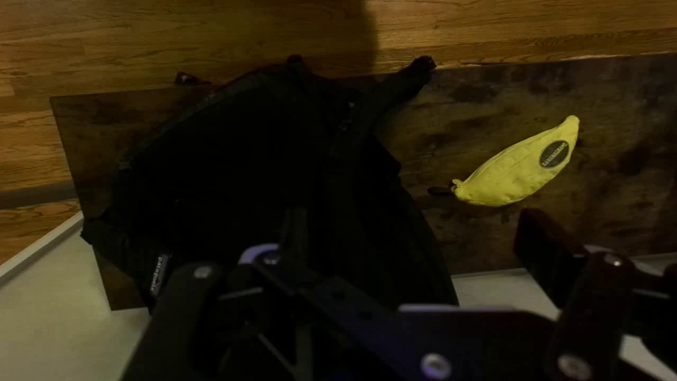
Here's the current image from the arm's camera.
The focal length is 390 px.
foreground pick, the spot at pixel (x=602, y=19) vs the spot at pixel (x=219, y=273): the spot at pixel (x=219, y=273)
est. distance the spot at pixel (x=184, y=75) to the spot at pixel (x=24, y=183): 2.3 ft
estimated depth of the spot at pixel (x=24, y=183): 4.5 ft
